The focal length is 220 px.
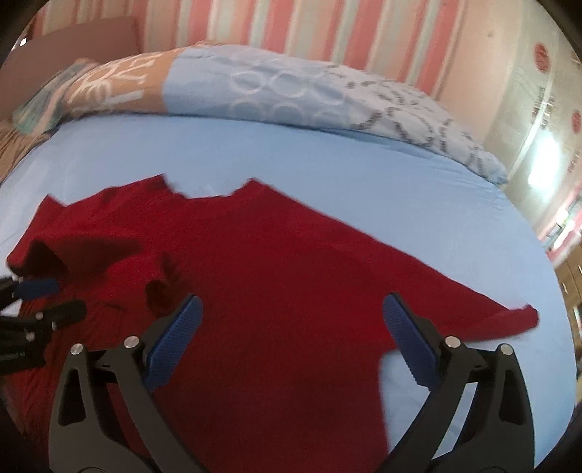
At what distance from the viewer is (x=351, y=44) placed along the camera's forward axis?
1012mm

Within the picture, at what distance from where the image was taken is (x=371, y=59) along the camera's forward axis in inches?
42.11

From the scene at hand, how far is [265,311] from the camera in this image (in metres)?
0.19

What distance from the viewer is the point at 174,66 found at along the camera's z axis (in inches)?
17.42

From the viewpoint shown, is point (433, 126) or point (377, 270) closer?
point (377, 270)

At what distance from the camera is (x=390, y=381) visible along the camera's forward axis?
16.7 cm

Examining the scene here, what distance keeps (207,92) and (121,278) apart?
494mm

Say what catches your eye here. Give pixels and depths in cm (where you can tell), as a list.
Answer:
- sweater [291, 273]: 21.4 cm
- striped pink wall [327, 28]

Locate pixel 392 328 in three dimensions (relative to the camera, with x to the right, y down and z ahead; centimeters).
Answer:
(5.2, 4.9, 10.0)

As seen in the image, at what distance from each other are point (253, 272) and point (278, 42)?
149.4cm

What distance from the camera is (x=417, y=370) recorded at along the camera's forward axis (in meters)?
0.07

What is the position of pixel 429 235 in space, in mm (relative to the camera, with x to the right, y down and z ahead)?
(231, 4, 327)

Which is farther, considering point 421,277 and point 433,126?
point 433,126

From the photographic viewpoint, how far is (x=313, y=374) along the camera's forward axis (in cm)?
16.1

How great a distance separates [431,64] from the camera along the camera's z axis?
1.00 meters

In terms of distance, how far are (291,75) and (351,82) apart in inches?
8.77

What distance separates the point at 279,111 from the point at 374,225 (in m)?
0.37

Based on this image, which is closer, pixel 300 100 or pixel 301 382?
pixel 301 382
